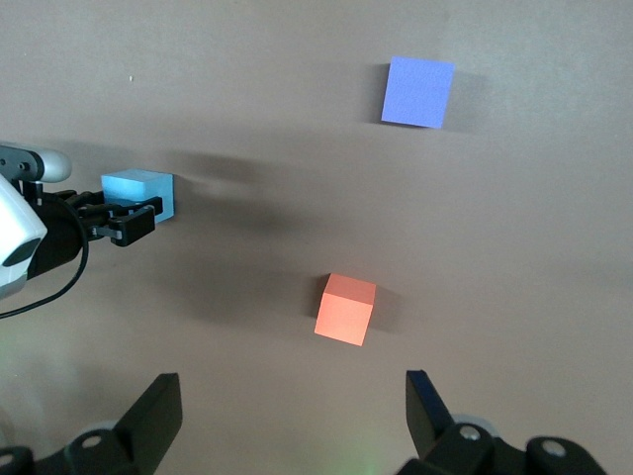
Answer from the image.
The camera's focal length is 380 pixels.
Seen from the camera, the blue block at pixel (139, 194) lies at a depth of 46.2 cm.
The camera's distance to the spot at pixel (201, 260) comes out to 55.1 cm.
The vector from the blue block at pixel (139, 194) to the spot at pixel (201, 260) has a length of 13.2 cm.
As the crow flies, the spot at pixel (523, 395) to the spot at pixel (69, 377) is 75.2 cm.
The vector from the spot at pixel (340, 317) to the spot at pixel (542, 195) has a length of 27.3 cm.
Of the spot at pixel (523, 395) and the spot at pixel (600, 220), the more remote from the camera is the spot at pixel (523, 395).
